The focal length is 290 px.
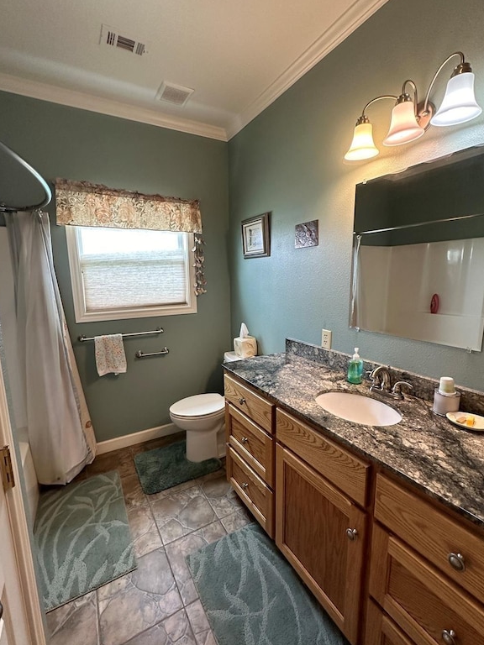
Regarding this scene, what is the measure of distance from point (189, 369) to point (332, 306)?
1491mm

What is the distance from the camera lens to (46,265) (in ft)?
6.10

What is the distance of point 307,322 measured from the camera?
191cm

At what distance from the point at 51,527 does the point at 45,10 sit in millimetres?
2729

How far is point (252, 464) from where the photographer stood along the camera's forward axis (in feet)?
5.25

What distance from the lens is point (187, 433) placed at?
221 cm

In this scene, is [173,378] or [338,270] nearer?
[338,270]

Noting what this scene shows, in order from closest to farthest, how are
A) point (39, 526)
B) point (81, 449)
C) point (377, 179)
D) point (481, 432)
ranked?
point (481, 432), point (377, 179), point (39, 526), point (81, 449)

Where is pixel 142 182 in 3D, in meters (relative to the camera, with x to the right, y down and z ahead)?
(-0.79, -1.10, 2.24)

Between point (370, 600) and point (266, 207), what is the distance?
7.07 ft

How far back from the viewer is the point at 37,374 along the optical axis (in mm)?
1909

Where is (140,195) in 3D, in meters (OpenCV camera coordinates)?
(-0.80, -1.00, 2.22)

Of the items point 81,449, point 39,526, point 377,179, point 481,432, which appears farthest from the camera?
point 81,449

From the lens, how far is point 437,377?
1.28m

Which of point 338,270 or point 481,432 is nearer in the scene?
point 481,432

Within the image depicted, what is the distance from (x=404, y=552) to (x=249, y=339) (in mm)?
1683

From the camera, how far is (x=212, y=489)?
6.53ft

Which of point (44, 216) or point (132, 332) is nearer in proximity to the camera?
point (44, 216)

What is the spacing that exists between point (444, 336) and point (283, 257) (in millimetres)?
1107

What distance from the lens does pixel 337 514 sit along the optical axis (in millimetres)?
1084

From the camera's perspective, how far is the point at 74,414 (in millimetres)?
2034

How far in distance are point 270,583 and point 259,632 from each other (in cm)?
20

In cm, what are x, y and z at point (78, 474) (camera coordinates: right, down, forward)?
(-123, 114, 213)
